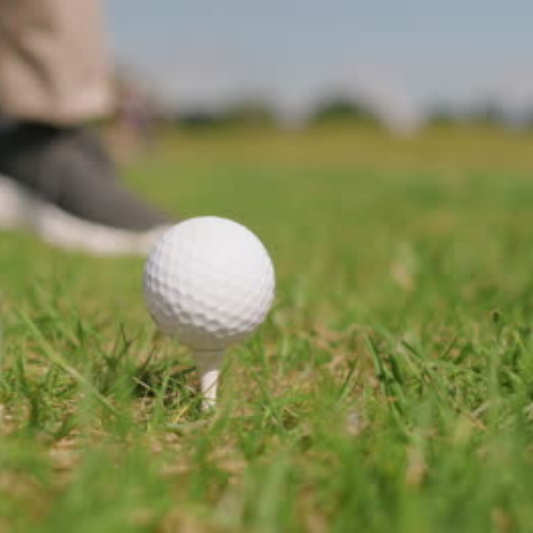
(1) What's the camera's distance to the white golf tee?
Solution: 37.2 cm.
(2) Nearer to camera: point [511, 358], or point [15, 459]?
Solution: Point [15, 459].
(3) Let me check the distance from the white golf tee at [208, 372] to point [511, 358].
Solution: 10.2 cm.
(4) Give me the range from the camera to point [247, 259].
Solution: 37.6 cm.
